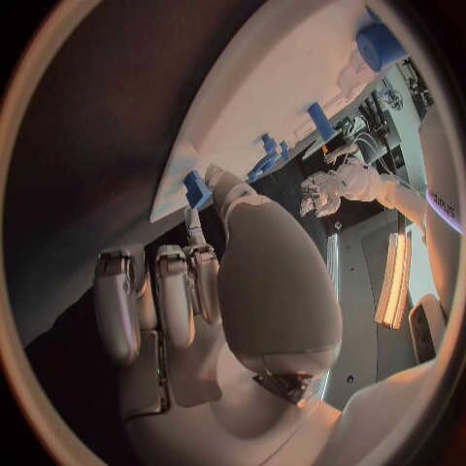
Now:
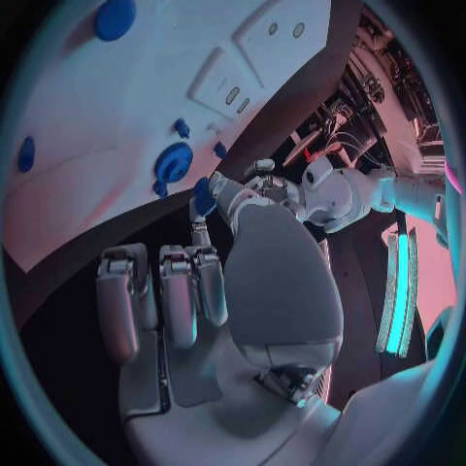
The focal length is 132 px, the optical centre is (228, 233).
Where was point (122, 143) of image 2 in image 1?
[259, 153]
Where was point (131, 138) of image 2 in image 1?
[262, 152]
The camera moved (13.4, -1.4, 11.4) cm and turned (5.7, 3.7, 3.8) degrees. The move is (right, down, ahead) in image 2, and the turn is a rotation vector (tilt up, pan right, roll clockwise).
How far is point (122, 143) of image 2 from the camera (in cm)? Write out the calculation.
Match in image 1: (259, 153)
Lens distortion: too large to triangulate
Estimated depth ≈ 9.3 cm
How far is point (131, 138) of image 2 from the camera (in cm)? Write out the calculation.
Match in image 1: (262, 152)
Lens distortion: too large to triangulate
Estimated depth ≈ 9.8 cm
